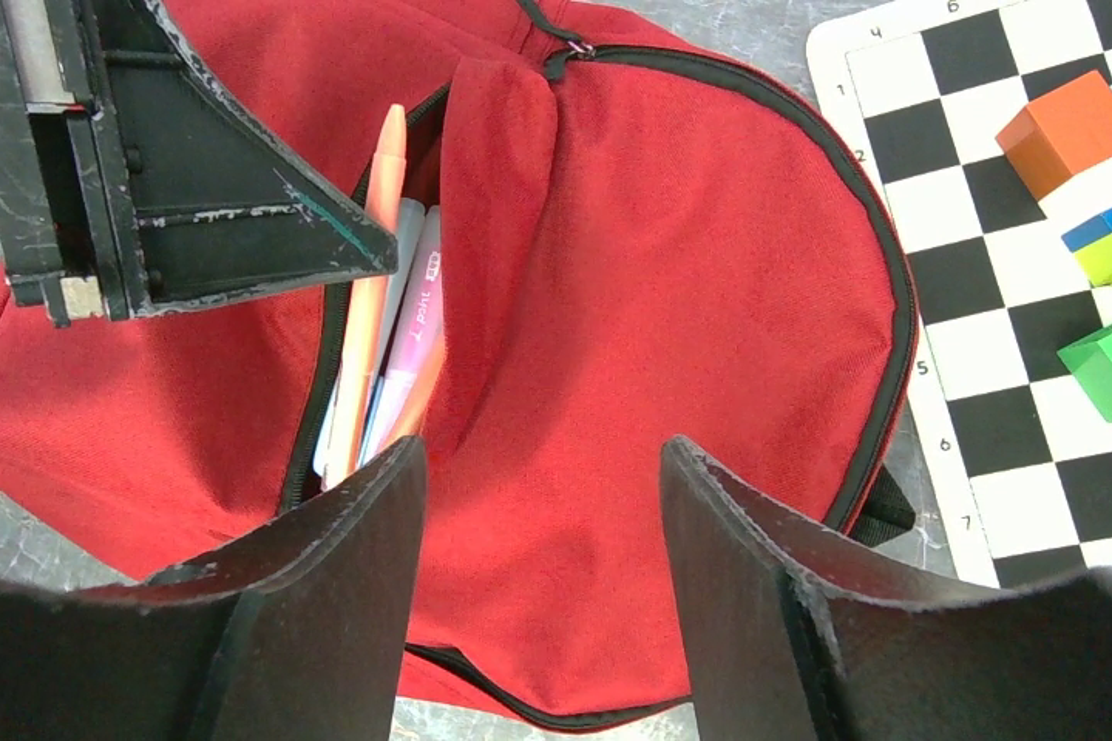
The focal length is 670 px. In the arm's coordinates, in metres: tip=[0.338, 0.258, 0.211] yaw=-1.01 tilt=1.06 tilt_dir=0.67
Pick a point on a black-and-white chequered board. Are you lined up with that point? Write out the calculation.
Black-and-white chequered board: at (1069, 493)
Where the gripper would land if lowered vertically: (610, 464)
Offset right in the image ≈ 0.204 m
Offset up in the image ≈ -0.012 m
Image right, in the arm's axes = (cos(yaw), sin(yaw)) = (cos(-1.01), sin(-1.01)) = (0.532, -0.847)
Image up, in the arm's axes = (-sin(yaw), cos(yaw)) = (0.847, 0.532)
Move = offset right × image right + offset up × image up = 0.204 × (0.532, -0.847) + (-0.012) × (0.847, 0.532) = (0.098, -0.179) m
Goal = tip + move = (0.338, 0.258) + (0.098, -0.179) = (0.436, 0.079) m
Distance to move = √(0.098² + (-0.179)²) = 0.204 m
Lined up (within 0.02 m)? 0.204 ≥ 0.02, so no
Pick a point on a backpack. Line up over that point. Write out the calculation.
Backpack: at (677, 297)
Where the gripper would land if lowered vertically: (610, 464)
Offset right in the image ≈ 0.031 m
Offset up in the image ≈ 0.072 m
Image right, in the arm's axes = (cos(yaw), sin(yaw)) = (cos(-1.01), sin(-1.01)) = (0.532, -0.847)
Image up, in the arm's axes = (-sin(yaw), cos(yaw)) = (0.847, 0.532)
Move = offset right × image right + offset up × image up = 0.031 × (0.532, -0.847) + 0.072 × (0.847, 0.532) = (0.077, 0.012) m
Goal = tip + move = (0.338, 0.258) + (0.077, 0.012) = (0.415, 0.270) m
Distance to move = √(0.077² + 0.012²) = 0.078 m
Lined up already (within 0.02 m)? 0.078 ≥ 0.02, so no
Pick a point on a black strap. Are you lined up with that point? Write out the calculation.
Black strap: at (887, 517)
Where the gripper would land if lowered vertically: (610, 464)
Offset right in the image ≈ 0.123 m
Offset up in the image ≈ -0.023 m
Image right, in the arm's axes = (cos(yaw), sin(yaw)) = (cos(-1.01), sin(-1.01)) = (0.532, -0.847)
Image up, in the arm's axes = (-sin(yaw), cos(yaw)) = (0.847, 0.532)
Move = offset right × image right + offset up × image up = 0.123 × (0.532, -0.847) + (-0.023) × (0.847, 0.532) = (0.046, -0.116) m
Goal = tip + move = (0.338, 0.258) + (0.046, -0.116) = (0.384, 0.142) m
Distance to move = √(0.046² + (-0.116)²) = 0.125 m
Lined up (within 0.02 m)? 0.125 ≥ 0.02, so no
